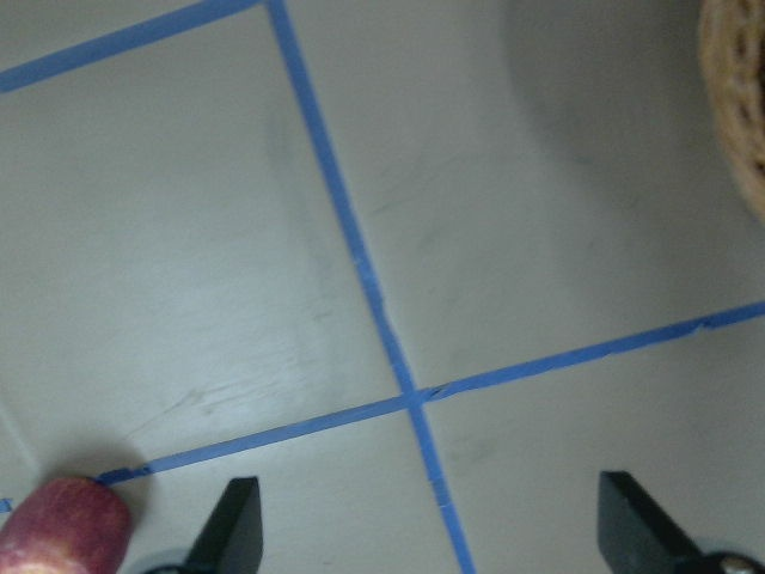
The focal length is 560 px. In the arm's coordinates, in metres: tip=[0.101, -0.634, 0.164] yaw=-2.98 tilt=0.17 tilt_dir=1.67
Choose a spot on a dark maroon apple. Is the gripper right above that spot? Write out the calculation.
Dark maroon apple: at (69, 529)
Spot straight below the gripper: (408, 308)
Offset right in the picture ~ -0.199 m
Offset up in the picture ~ -0.118 m
Picture right, in the arm's axes = (cos(yaw), sin(yaw)) = (cos(-2.98), sin(-2.98)) = (-0.987, -0.161)
Picture up, in the arm's axes = (-sin(yaw), cos(yaw)) = (0.161, -0.987)
Move = offset right * picture right + offset up * picture up = -0.199 * (-0.987, -0.161) + (-0.118) * (0.161, -0.987) = (0.177, 0.149) m
Target = tip + move = (0.101, -0.634) + (0.177, 0.149) = (0.278, -0.485) m
Length of the move = sqrt(0.177**2 + 0.149**2) = 0.231 m
Lined up (within 0.02 m)? 0.231 >= 0.02, so no
